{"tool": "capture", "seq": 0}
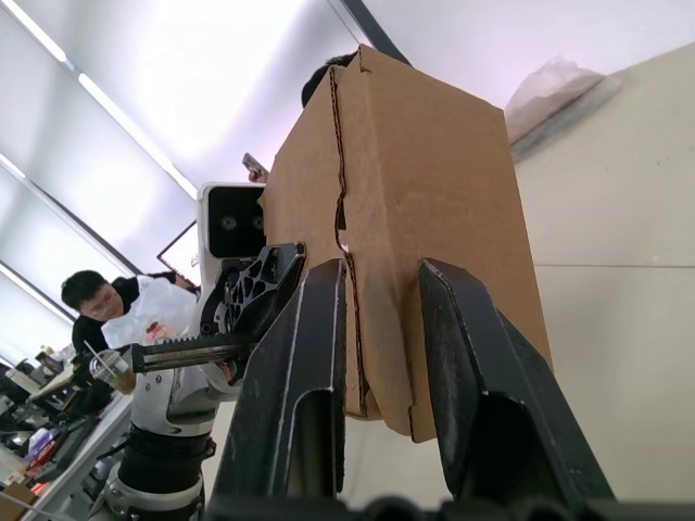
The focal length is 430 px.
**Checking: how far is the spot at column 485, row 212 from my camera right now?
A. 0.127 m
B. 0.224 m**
A. 0.127 m

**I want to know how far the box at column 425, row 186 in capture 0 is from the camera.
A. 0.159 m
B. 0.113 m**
B. 0.113 m

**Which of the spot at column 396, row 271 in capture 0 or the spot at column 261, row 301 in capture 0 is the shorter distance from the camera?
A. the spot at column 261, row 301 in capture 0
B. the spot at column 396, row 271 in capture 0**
B. the spot at column 396, row 271 in capture 0

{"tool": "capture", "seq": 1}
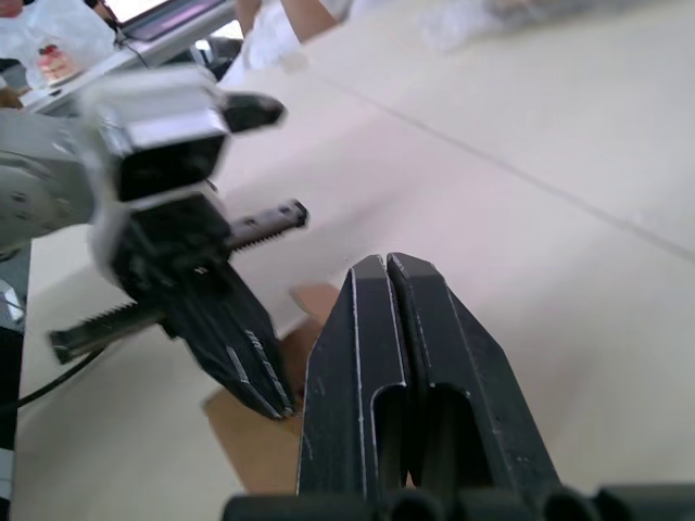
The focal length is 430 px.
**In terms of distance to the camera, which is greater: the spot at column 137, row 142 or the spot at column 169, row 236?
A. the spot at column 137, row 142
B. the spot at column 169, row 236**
B. the spot at column 169, row 236

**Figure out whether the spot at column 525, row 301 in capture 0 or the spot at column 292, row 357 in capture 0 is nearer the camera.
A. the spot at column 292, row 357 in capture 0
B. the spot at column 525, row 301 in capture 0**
A. the spot at column 292, row 357 in capture 0

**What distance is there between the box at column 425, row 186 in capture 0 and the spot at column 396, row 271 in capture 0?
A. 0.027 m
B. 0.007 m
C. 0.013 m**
A. 0.027 m

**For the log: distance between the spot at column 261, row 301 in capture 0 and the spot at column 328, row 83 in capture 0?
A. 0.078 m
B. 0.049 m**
A. 0.078 m

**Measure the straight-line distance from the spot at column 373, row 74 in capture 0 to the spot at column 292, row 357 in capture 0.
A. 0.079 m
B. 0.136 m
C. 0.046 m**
A. 0.079 m

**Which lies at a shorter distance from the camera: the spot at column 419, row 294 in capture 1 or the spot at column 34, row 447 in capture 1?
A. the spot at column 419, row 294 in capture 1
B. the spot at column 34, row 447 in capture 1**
A. the spot at column 419, row 294 in capture 1

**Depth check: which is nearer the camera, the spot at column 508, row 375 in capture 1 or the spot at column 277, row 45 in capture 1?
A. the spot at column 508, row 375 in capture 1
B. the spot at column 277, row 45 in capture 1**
A. the spot at column 508, row 375 in capture 1

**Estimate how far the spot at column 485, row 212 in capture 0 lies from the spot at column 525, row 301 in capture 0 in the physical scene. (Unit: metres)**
0.031 m

